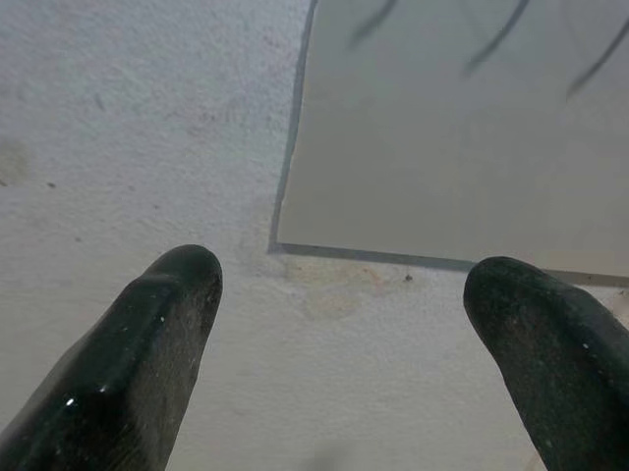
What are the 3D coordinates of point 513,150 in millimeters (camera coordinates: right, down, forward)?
(89, -38, 181)

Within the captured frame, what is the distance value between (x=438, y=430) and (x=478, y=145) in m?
0.19

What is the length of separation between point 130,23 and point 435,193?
0.14 meters

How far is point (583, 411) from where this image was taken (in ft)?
0.20

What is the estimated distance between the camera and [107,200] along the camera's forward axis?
0.497 feet

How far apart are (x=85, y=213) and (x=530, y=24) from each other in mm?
192

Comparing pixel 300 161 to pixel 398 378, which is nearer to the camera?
pixel 300 161

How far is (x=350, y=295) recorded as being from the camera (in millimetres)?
199

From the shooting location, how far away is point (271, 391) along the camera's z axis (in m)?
0.21

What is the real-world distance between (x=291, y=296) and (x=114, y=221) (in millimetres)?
83

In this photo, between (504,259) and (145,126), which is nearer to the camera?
(504,259)

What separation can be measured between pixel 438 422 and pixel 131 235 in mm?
217

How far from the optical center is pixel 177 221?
0.16 metres

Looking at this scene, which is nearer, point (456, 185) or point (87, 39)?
point (87, 39)

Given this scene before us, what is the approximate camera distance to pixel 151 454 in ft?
0.21

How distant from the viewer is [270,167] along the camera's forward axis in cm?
16.0

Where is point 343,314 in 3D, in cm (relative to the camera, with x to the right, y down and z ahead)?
(1.3, 4.1, 20.3)

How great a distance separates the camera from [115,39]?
131 mm

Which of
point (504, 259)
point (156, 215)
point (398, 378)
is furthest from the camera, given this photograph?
point (398, 378)

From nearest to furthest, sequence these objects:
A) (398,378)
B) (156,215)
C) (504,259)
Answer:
(504,259), (156,215), (398,378)

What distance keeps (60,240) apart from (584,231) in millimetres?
249

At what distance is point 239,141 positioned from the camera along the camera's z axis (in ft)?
0.50

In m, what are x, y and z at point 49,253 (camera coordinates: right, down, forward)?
(-0.104, 0.007, 0.154)
